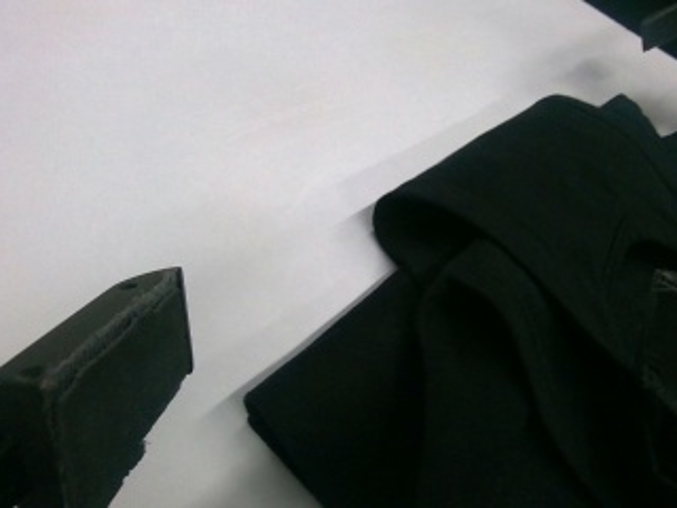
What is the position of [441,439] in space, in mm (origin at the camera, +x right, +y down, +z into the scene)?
(32, 57, 139)

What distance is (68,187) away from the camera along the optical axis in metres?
0.184

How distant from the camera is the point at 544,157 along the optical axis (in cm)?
22.7

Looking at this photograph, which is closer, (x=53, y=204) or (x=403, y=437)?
(x=403, y=437)

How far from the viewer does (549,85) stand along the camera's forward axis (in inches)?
14.05

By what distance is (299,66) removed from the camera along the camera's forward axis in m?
0.275

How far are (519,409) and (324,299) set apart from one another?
82mm

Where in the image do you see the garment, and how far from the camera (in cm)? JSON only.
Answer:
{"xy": [517, 318], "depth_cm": 15.4}

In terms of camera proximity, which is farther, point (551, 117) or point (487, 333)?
point (551, 117)

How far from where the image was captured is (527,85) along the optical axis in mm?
346

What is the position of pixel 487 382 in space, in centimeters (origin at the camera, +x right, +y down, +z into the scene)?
(5.1, 4.4, 15.4)

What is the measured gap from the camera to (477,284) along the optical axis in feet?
0.508

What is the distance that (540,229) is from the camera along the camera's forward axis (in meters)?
0.186

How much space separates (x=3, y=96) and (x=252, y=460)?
183 millimetres

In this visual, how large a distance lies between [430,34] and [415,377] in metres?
0.294

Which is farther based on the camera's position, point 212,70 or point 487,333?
point 212,70

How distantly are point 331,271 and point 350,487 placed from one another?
0.084m

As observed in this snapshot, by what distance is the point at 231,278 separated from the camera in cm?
17.8
